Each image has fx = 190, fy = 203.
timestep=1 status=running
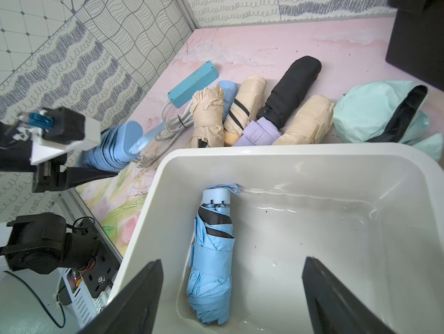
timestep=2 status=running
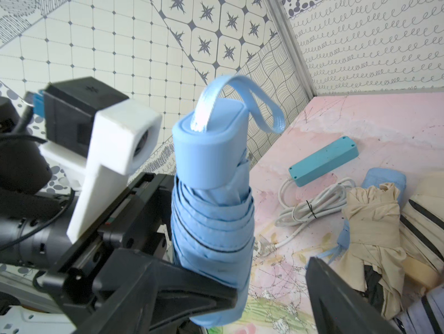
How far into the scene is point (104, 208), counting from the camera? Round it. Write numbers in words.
Five inches
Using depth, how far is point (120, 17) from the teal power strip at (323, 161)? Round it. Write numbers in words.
Twenty-three inches
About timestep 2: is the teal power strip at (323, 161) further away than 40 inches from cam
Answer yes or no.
No
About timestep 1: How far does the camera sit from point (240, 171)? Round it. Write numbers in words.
Ten inches
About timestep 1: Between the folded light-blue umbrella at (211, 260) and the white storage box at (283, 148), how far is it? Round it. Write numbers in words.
Seven inches
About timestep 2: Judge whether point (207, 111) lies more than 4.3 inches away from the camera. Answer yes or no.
No
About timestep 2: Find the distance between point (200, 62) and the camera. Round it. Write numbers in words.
Twenty-two inches
